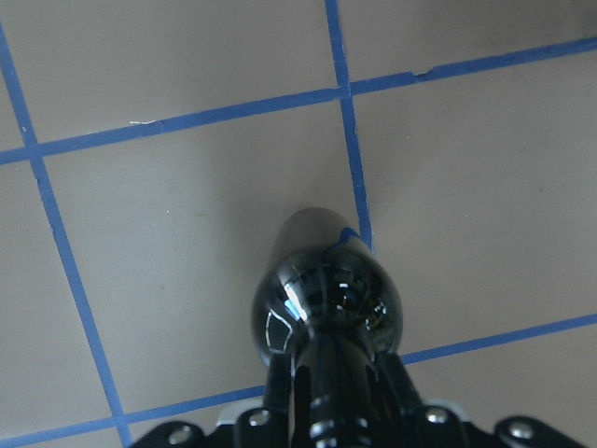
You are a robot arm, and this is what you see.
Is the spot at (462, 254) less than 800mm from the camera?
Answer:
Yes
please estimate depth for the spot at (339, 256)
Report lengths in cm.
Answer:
20.9cm
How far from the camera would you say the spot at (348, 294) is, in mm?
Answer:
194mm
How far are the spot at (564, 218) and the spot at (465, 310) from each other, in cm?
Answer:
11.5cm
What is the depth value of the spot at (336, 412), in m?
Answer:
0.123m
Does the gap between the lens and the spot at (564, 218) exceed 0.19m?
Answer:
Yes
